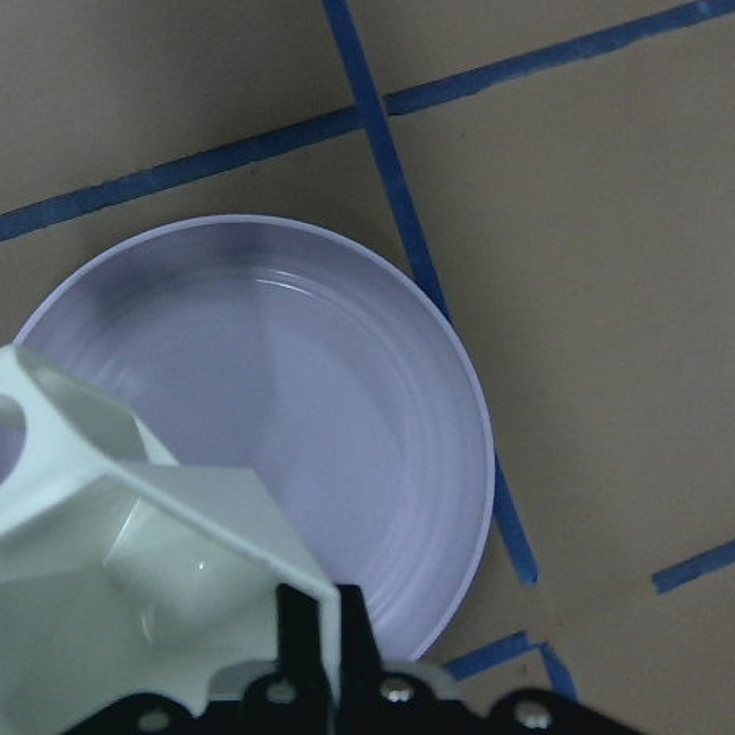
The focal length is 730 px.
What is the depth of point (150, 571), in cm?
22.2
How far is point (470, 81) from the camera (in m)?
0.315
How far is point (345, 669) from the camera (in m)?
0.123
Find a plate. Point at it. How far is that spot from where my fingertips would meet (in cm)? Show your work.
Where the fingertips would meet: at (326, 620), depth ≈ 16.0 cm
Plate: at (271, 346), depth ≈ 29.9 cm
Forward = object depth - fingertip depth = 29.9 - 16.0 = 13.9 cm
Right of the fingertips ≈ -1.2 cm
Down from the fingertips ≈ -6.2 cm
Distance = √(forward² + right² + down²) = √(13.9² + (-1.2)² + (-6.2)²) = 15.3 cm
